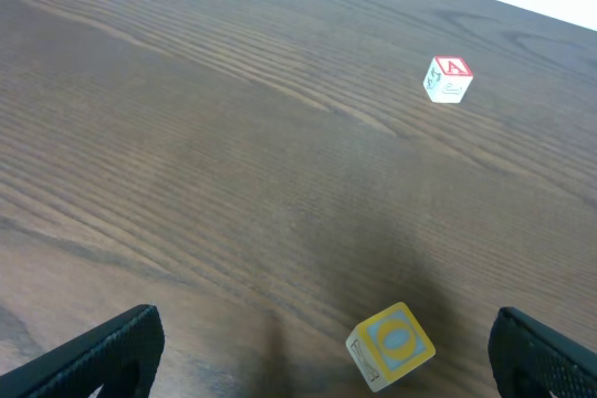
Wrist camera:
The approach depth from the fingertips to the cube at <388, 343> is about 5.2 centimeters.
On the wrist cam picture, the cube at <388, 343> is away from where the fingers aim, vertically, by 6.4 centimeters down.
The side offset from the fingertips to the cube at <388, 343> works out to 3.2 centimeters to the right.
